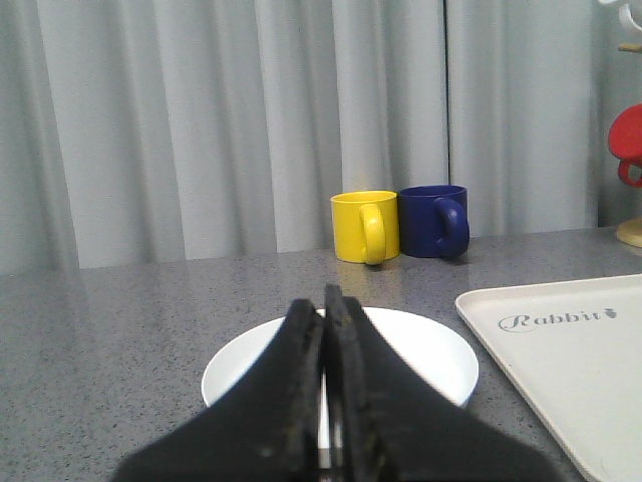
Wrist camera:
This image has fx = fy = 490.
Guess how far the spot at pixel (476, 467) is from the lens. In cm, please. 5.6 cm
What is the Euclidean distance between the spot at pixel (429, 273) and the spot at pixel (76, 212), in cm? 50.6 cm
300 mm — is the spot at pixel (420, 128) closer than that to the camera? no
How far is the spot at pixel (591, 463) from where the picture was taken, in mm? 249 mm
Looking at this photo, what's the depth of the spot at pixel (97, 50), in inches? 26.9 in
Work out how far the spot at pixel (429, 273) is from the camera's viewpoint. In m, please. 0.564 m
